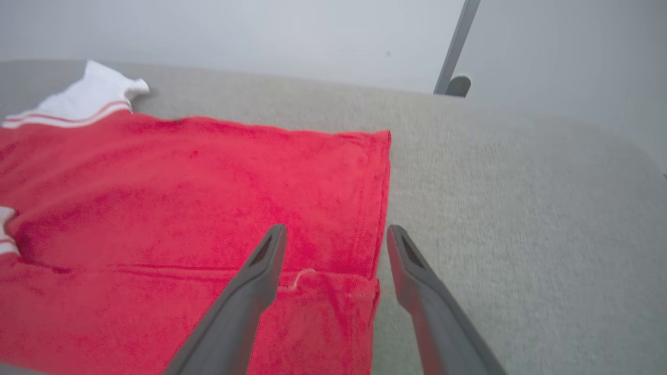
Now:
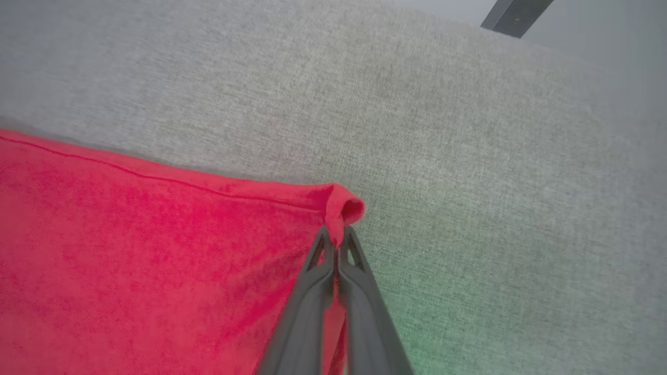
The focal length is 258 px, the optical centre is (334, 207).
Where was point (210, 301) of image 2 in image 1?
[304, 172]
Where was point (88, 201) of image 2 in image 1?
[238, 143]
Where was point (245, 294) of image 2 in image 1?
[320, 169]
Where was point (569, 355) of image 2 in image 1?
[470, 185]
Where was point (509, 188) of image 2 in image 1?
[428, 133]
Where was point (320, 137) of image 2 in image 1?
[344, 121]
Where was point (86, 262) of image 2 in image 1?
[239, 164]
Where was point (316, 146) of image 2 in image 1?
[342, 124]
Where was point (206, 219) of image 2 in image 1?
[298, 146]
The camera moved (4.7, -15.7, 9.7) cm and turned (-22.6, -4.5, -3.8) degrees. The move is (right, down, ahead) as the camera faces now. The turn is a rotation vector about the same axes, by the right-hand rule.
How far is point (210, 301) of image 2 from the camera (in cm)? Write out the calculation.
Same point in image 1: (304, 172)
Lens distortion: small
Corrected for the turn = (304, 172) rotated by (22.6, 4.5, 3.8) degrees = (328, 55)
Disparity in y = 55 − 301 = -246 px
Pixels from centre = 55 − 207 = -152 px
Depth = (focal length × move down − pixels from centre × move ahead) / disparity = (258 × (-15.7) − (-152) × 9.7) / (-246) = (-4050.6 − (-1474.4)) / (-246) = -2576.2 / (-246) = 10.5 cm
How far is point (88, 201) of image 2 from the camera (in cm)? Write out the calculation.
Same point in image 1: (238, 143)
Lens distortion: too large to triangulate
Depth ≈ 11.5 cm
